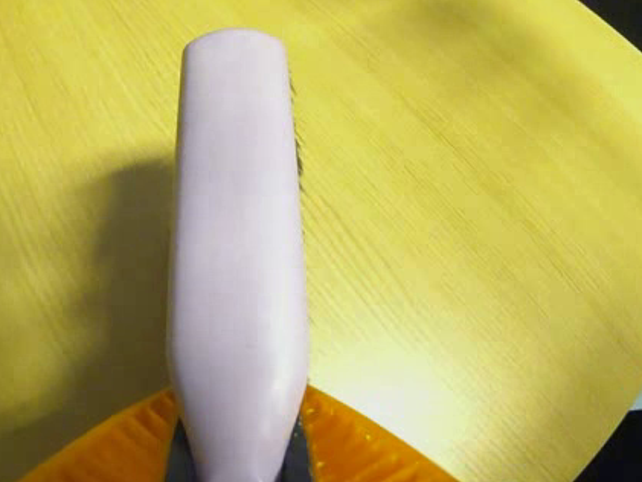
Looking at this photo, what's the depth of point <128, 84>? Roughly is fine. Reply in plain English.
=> Point <128, 84> sits about 24 centimeters away.
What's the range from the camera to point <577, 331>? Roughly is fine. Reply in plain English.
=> Roughly 27 centimeters.
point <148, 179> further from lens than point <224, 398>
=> yes
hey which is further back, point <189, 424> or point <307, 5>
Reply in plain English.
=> That's point <307, 5>.
